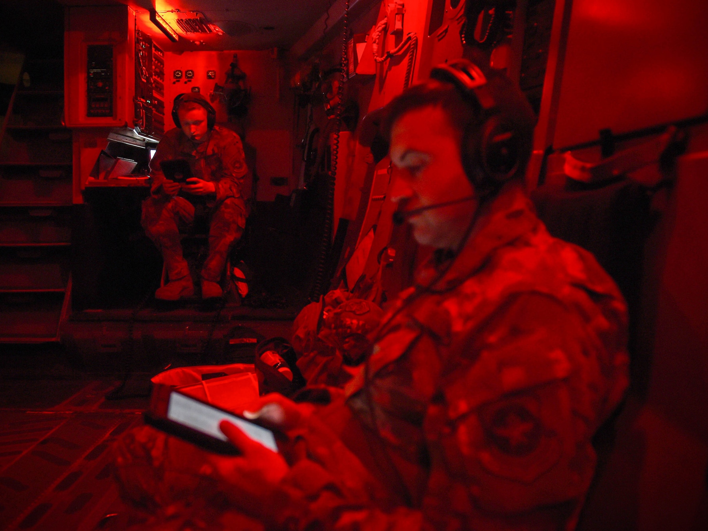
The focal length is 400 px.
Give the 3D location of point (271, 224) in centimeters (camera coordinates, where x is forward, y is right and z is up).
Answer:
(427, -87, 43)

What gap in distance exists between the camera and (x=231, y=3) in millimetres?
3617

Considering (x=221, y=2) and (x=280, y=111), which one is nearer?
(x=221, y=2)

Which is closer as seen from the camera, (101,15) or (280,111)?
(101,15)

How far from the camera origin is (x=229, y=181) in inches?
130

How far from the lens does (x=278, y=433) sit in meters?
0.85

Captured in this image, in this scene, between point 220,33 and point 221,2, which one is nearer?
point 221,2

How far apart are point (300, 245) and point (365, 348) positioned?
2205mm

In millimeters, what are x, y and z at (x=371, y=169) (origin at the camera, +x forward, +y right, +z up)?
(2800, 126, 669)

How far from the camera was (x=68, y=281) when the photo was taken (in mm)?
3105

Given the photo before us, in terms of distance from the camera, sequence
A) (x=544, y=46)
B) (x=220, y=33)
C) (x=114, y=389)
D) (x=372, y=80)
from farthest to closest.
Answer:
(x=220, y=33) → (x=372, y=80) → (x=114, y=389) → (x=544, y=46)

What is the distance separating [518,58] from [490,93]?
3.45ft

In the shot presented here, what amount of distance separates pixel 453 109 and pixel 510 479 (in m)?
0.61

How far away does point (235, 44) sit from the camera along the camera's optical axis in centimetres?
471

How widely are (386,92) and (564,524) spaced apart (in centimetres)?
262

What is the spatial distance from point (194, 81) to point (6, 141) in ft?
6.79

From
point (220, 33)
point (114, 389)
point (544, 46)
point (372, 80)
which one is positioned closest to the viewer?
point (544, 46)

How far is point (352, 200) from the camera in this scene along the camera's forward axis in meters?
3.07

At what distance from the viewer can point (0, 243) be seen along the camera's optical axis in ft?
10.4

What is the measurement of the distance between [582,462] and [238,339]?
2.37 meters

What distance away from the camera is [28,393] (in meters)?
2.65

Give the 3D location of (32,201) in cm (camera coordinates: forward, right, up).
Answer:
(327, -260, 52)

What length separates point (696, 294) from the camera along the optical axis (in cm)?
71
